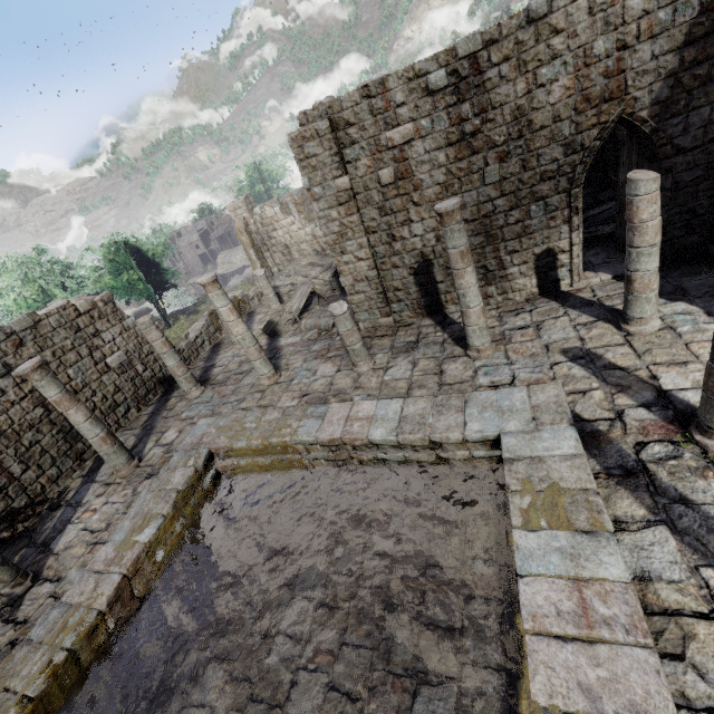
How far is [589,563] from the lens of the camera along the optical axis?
4430mm

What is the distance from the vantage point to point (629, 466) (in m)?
5.62

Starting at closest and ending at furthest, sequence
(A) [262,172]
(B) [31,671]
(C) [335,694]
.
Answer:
1. (C) [335,694]
2. (B) [31,671]
3. (A) [262,172]

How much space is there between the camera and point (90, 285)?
28734 millimetres

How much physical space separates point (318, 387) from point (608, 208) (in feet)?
42.0

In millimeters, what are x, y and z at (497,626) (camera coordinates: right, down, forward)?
(1863, 3585, 4750)

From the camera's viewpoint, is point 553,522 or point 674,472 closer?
point 553,522

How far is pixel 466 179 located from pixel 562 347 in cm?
520

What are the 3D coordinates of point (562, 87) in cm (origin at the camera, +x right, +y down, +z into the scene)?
(479, -627, 831)

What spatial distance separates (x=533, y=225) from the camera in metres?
10.1

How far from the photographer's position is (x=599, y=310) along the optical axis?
9.23m

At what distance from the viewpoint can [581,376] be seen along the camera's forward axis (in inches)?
297

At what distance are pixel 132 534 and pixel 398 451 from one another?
630 cm

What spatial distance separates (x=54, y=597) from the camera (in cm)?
776

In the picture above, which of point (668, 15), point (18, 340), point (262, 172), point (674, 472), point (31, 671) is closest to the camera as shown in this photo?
point (674, 472)

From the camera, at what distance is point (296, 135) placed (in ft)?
32.2

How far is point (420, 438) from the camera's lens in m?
7.37

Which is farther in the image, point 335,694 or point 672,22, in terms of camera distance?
point 672,22

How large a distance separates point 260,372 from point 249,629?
7.33 m

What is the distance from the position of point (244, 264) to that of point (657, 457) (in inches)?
2717

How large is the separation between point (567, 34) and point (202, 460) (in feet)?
43.4

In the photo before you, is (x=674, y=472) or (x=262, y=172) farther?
(x=262, y=172)

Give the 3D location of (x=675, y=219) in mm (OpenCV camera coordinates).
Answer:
(8148, -3525, 9133)
